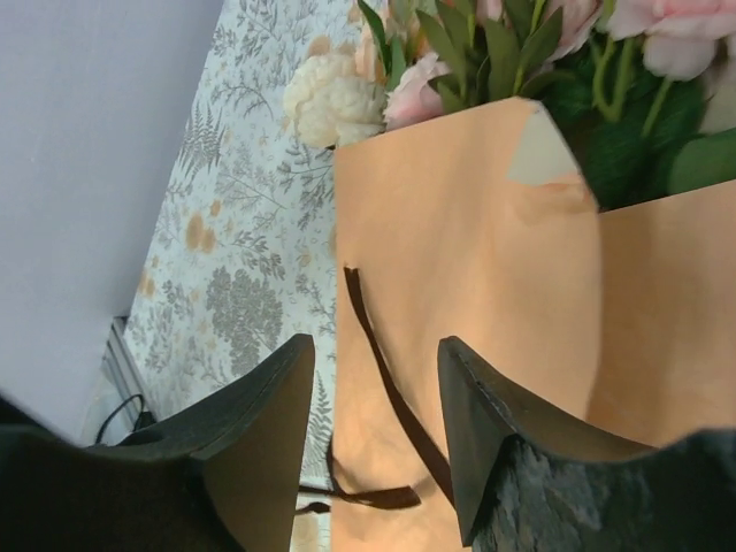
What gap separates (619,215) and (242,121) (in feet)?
1.472

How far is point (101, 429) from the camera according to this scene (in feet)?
2.528

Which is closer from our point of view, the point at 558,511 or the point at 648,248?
the point at 558,511

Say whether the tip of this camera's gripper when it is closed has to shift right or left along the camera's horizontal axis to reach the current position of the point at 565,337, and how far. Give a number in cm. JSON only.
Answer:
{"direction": "right", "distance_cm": 7.0}

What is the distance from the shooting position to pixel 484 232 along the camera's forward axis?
0.221 metres

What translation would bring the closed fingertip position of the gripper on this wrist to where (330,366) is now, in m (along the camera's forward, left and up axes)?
(0.248, 0.032, -0.052)

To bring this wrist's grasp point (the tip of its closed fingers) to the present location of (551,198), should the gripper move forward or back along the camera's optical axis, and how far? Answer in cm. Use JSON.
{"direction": "forward", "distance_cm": 3.0}

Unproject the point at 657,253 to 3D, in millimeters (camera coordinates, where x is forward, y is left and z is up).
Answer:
(188, -111, 9)

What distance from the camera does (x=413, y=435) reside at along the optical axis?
10.18 inches

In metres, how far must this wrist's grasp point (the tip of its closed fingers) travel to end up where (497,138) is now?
0.110

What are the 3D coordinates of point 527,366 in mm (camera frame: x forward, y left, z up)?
(200, -65, -37)

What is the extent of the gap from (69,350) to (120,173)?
0.291 m

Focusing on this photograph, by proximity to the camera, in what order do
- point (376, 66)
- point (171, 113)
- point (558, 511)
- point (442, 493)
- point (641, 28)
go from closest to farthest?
point (558, 511), point (641, 28), point (442, 493), point (376, 66), point (171, 113)

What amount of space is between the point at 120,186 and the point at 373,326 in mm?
542

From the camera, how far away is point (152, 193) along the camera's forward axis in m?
0.719

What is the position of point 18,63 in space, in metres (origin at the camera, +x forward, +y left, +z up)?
(0.563, 0.391, 0.238)

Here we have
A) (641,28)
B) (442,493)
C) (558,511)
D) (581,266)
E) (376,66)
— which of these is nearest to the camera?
(558,511)

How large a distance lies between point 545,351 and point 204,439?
151 millimetres

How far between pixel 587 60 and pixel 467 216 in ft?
0.321

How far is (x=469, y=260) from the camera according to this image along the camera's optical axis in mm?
231

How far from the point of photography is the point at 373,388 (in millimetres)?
295

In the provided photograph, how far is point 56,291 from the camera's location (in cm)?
70.9

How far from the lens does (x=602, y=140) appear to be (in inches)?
9.04

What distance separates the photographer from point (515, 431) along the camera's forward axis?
74 mm

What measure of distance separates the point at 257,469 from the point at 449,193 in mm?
188

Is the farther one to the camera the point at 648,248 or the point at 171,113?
the point at 171,113
